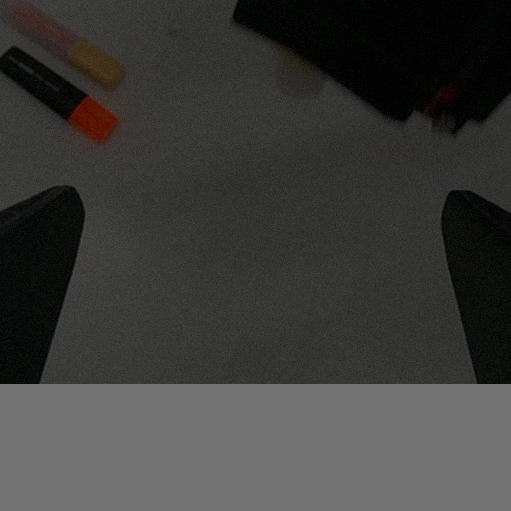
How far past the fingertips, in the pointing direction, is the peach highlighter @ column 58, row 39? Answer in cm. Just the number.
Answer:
29.7
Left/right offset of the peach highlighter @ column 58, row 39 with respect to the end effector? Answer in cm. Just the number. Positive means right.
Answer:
-18.4
